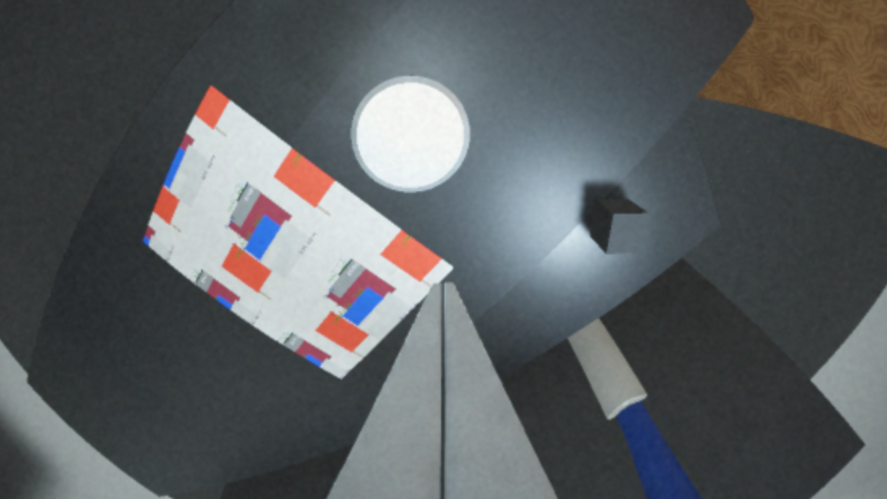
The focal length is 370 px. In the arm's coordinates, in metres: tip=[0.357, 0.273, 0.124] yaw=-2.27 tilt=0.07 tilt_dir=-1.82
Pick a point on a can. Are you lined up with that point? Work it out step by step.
Can: pixel (411, 133)
Spot straight below the gripper: (428, 162)
Error right in the image ≈ -0.012 m
Error up in the image ≈ 0.045 m
Image right, in the arm's axes = (cos(yaw), sin(yaw)) = (cos(-2.27), sin(-2.27)) = (-0.644, -0.765)
Image up, in the arm's axes = (-sin(yaw), cos(yaw)) = (0.765, -0.644)
Move = error right × image right + error up × image up = -0.012 × (-0.644, -0.765) + 0.045 × (0.765, -0.644) = (0.042, -0.020) m
Target = tip + move = (0.357, 0.273) + (0.042, -0.020) = (0.399, 0.253) m
Distance to move = √(0.042² + (-0.020)²) = 0.047 m
Lined up (within 0.02 m)? 0.047 ≥ 0.02, so no
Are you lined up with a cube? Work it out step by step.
Cube: pixel (618, 226)
Spot straight below the gripper: (428, 162)
Error right in the image ≈ 0.173 m
Error up in the image ≈ -0.050 m
Image right, in the arm's axes = (cos(yaw), sin(yaw)) = (cos(-2.27), sin(-2.27)) = (-0.644, -0.765)
Image up, in the arm's axes = (-sin(yaw), cos(yaw)) = (0.765, -0.644)
Move = error right × image right + error up × image up = 0.173 × (-0.644, -0.765) + (-0.050) × (0.765, -0.644) = (-0.150, -0.100) m
Target = tip + move = (0.357, 0.273) + (-0.150, -0.100) = (0.207, 0.173) m
Distance to move = √((-0.150)² + (-0.100)²) = 0.180 m
Lined up (within 0.02 m)? 0.180 ≥ 0.02, so no
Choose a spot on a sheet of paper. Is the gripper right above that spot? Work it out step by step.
Sheet of paper: pixel (284, 240)
Spot straight below the gripper: (428, 162)
Error right in the image ≈ -0.146 m
Error up in the image ≈ -0.074 m
Image right, in the arm's axes = (cos(yaw), sin(yaw)) = (cos(-2.27), sin(-2.27)) = (-0.644, -0.765)
Image up, in the arm's axes = (-sin(yaw), cos(yaw)) = (0.765, -0.644)
Move = error right × image right + error up × image up = -0.146 × (-0.644, -0.765) + (-0.074) × (0.765, -0.644) = (0.037, 0.159) m
Target = tip + move = (0.357, 0.273) + (0.037, 0.159) = (0.394, 0.432) m
Distance to move = √(0.037² + 0.159²) = 0.163 m
Lined up (within 0.02 m)? 0.163 ≥ 0.02, so no
